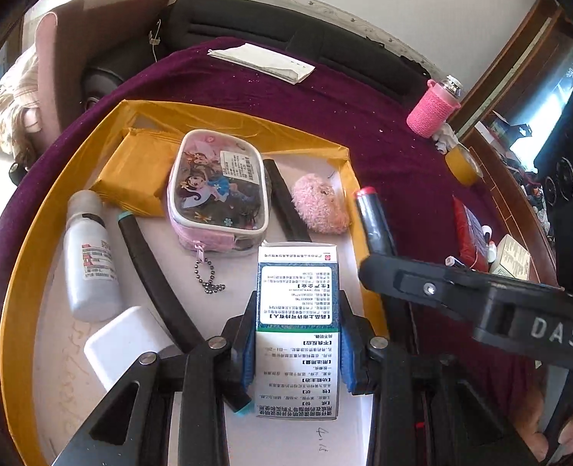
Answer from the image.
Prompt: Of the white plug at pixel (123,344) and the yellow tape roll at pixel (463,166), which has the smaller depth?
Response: the white plug

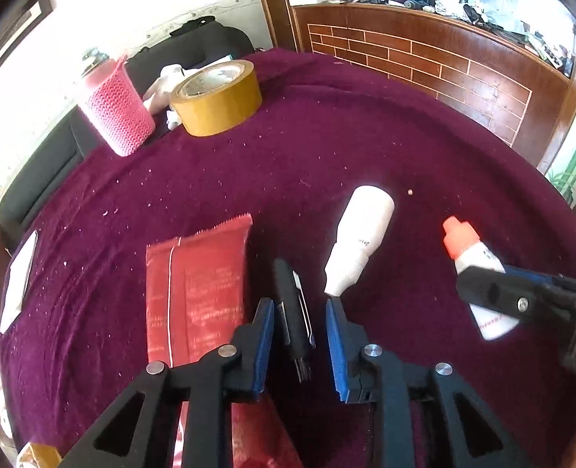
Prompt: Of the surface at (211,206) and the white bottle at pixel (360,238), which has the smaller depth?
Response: the white bottle at pixel (360,238)

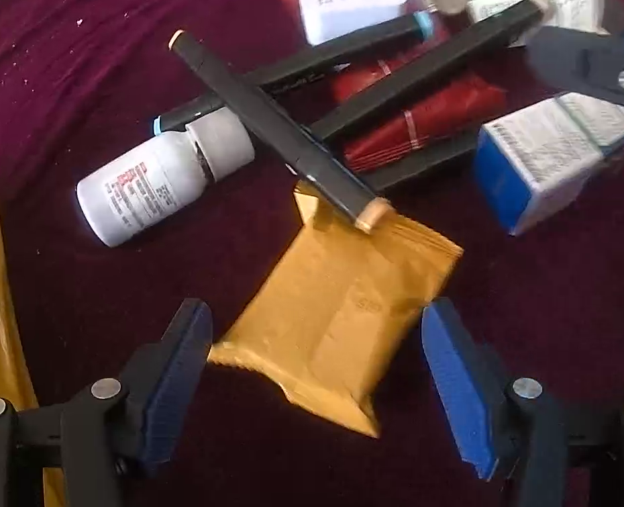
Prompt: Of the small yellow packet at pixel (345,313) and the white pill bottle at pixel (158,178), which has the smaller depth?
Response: the small yellow packet

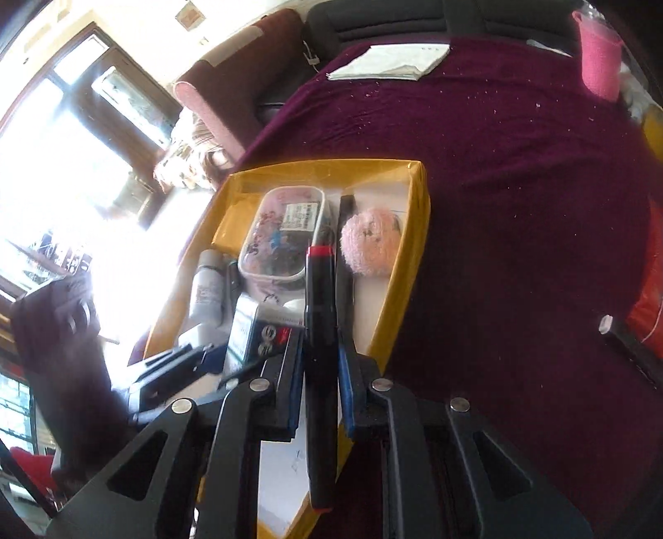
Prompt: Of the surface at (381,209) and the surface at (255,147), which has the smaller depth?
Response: the surface at (381,209)

